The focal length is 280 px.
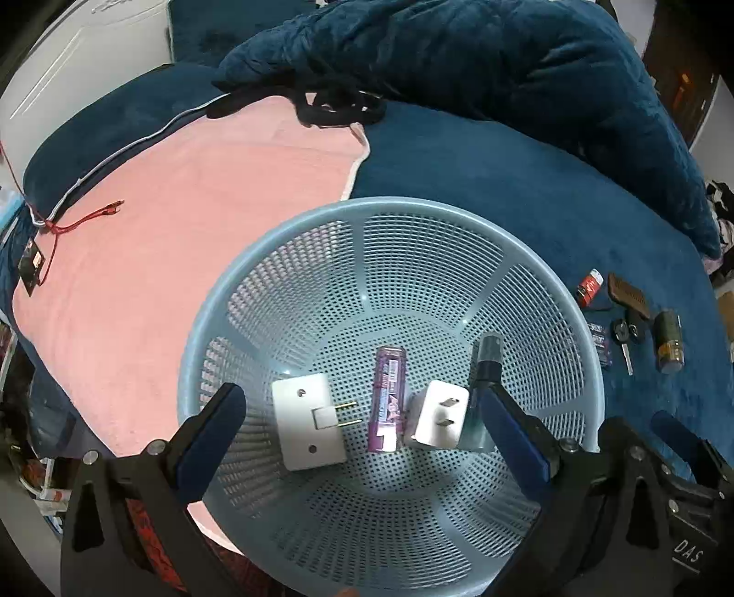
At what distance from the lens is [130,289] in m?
0.22

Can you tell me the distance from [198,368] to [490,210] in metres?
0.35

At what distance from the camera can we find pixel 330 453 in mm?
166

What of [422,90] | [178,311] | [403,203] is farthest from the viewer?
[422,90]

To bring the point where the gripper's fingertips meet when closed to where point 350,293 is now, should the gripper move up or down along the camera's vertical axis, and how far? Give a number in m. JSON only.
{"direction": "up", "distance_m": 0.045}

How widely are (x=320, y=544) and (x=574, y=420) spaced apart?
6.98 inches

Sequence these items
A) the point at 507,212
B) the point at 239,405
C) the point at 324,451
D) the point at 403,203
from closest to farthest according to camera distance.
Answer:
the point at 239,405, the point at 324,451, the point at 403,203, the point at 507,212

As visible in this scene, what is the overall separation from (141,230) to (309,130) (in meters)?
0.32

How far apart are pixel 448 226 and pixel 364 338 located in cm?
11.0

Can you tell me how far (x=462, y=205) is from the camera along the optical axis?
1.056 feet

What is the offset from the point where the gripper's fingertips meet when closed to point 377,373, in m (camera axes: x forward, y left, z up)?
(0.072, -0.009, -0.014)

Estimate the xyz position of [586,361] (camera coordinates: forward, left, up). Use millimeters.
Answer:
(145, -149, -37)

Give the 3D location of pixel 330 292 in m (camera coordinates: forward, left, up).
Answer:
(0.233, 0.030, 0.011)

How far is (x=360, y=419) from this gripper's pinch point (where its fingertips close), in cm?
7.7

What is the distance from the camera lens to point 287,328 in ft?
0.69

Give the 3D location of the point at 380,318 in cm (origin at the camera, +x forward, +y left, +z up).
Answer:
(23.4, -1.2, -1.0)

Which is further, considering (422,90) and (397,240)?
(422,90)

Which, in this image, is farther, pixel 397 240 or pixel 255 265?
pixel 397 240

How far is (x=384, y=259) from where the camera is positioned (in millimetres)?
231

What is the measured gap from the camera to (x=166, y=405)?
17.9 cm

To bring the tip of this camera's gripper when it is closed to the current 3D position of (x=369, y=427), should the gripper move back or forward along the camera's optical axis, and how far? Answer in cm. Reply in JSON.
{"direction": "forward", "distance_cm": 5.4}

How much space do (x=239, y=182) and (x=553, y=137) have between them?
68.0 cm

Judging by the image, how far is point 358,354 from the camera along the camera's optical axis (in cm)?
21.9

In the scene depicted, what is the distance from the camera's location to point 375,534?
144mm

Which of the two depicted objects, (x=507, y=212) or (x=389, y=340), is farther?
(x=507, y=212)

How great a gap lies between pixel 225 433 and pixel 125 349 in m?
0.21

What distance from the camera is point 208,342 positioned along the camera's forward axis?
0.14 metres
